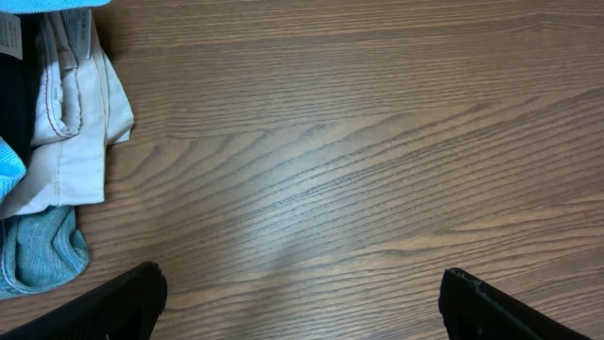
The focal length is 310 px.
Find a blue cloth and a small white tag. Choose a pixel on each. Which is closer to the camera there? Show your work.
Blue cloth: pixel (42, 245), depth: about 19.8 cm
Small white tag: pixel (76, 17), depth: about 22.6 cm
Comparison: 19.8 < 22.6
Closer: blue cloth
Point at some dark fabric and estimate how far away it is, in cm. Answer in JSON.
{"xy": [20, 71], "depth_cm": 18.4}
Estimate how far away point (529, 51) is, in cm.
35.5
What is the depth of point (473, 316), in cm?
7.9
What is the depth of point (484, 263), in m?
0.294
